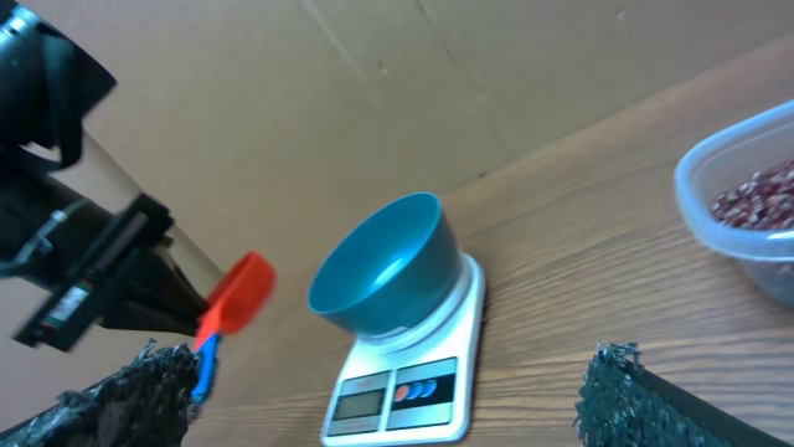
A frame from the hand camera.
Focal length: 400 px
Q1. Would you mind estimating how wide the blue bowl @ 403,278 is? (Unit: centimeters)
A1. 13.5

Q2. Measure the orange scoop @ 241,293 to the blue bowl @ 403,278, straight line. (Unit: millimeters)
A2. 132

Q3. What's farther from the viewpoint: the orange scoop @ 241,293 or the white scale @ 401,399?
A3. white scale

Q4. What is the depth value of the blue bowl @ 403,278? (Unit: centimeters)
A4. 33.6

